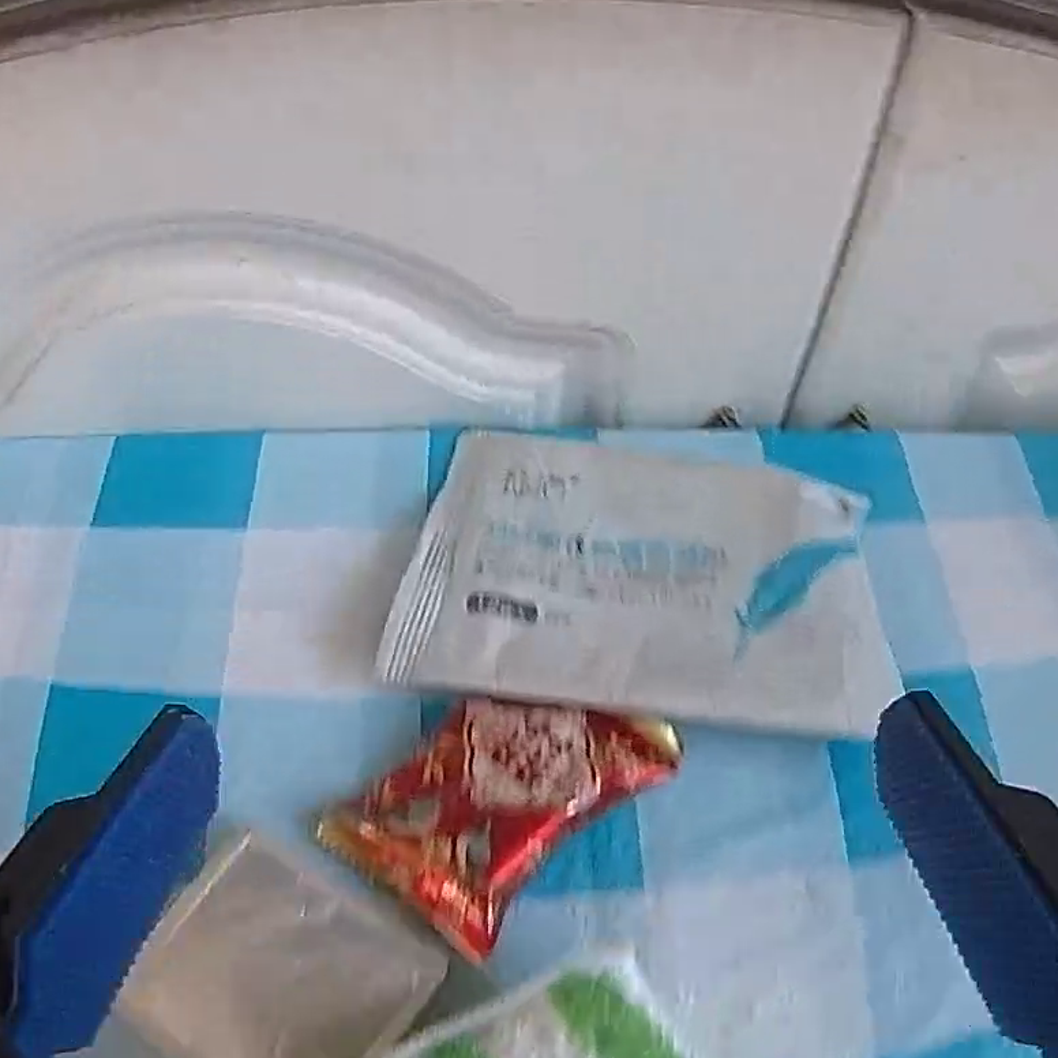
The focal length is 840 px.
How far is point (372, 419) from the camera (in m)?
0.280
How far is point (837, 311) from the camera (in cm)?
26.2
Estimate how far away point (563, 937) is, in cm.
18.5
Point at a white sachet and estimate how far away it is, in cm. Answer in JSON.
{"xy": [619, 596], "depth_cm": 22.7}
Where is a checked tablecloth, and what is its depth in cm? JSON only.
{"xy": [1035, 569], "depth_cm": 26.1}
